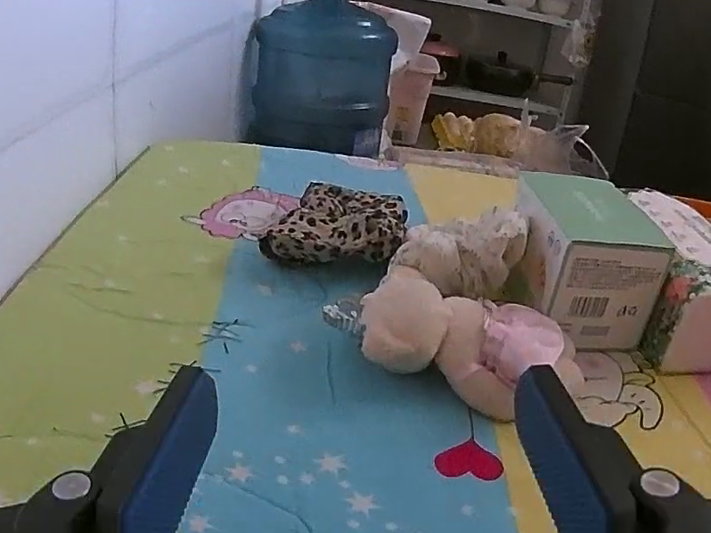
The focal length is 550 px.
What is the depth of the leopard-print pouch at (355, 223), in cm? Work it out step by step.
Physical size ≈ 7.9 cm
Edge pixels: (274, 223), (407, 223)
Apparent size = 407 - 274 = 133 px
Depth = focal length * physical size / apparent size = 550 * 7.9 / 133 = 32.7 cm
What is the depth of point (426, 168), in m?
0.494
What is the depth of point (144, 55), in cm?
44.2
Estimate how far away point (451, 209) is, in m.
0.415
